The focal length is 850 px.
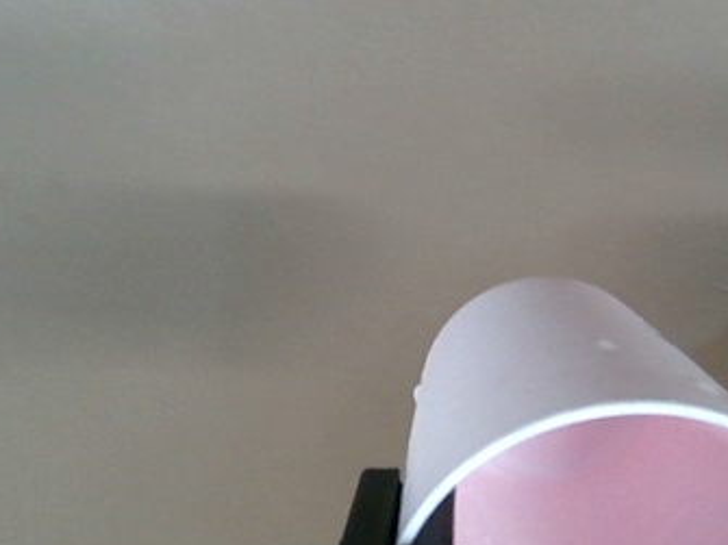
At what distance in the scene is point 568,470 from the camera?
0.719 feet

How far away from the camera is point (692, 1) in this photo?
1.082 ft

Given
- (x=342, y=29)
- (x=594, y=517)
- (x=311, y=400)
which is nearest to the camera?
(x=594, y=517)

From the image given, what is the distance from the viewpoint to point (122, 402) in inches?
16.80

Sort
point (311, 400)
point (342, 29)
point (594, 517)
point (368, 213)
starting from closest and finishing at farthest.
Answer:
point (594, 517) → point (342, 29) → point (368, 213) → point (311, 400)

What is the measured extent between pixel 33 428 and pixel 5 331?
5.2cm

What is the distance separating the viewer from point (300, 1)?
0.352 metres

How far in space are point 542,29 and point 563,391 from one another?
0.244 m

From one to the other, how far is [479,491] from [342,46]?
211 millimetres

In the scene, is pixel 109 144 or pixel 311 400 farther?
pixel 311 400

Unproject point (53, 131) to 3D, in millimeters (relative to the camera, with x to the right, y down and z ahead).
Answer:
(-136, -63, 386)

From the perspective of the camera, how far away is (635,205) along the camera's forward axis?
0.361 metres

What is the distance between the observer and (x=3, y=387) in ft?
1.418

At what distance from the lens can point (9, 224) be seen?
0.403 metres

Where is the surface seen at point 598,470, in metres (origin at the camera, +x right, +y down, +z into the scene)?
(0.061, 0.051, 0.214)

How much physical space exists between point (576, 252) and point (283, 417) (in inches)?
6.38

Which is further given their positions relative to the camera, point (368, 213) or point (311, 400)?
point (311, 400)

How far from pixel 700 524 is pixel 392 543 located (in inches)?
3.02

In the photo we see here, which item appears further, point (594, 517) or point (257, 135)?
point (257, 135)

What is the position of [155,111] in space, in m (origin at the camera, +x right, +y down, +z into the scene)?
(-0.090, -0.071, 0.377)

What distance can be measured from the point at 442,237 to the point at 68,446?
0.707 feet

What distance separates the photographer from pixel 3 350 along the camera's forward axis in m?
0.425

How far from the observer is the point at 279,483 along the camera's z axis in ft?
1.412
